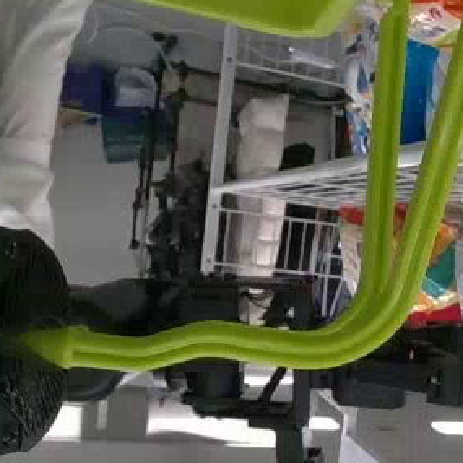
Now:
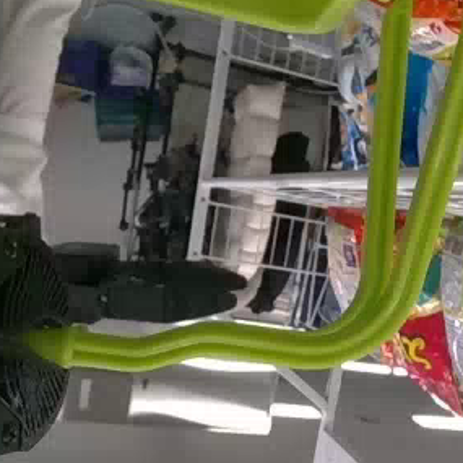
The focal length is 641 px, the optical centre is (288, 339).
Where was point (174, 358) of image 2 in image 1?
moved
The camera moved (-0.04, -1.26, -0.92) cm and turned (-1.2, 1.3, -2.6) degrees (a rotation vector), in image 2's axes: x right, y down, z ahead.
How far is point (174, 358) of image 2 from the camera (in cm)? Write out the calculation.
Same point in image 1: it moved, so can't triangulate
Estimated depth ~ 18.7 cm
